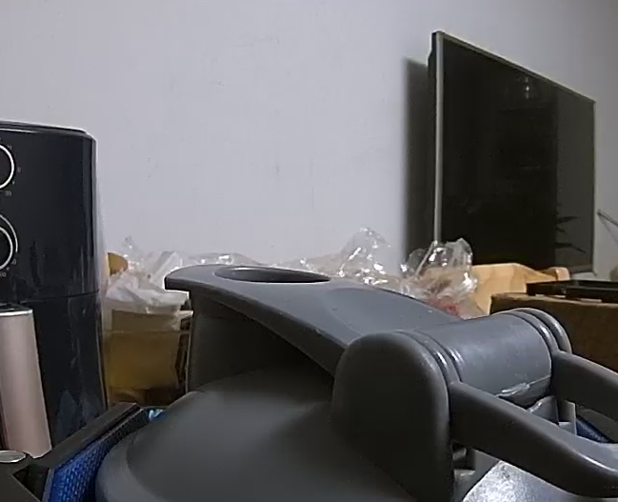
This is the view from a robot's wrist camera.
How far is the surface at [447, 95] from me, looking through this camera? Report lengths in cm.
Approximately 153.9 cm.

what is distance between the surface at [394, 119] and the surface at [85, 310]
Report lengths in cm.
Approximately 110.8 cm.

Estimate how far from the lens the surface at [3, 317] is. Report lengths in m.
Approximately 0.429 m.

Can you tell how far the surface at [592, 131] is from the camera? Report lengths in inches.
Approximately 85.2 in.

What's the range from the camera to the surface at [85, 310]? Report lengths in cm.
Approximately 56.0 cm.

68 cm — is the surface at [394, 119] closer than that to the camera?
Nope.

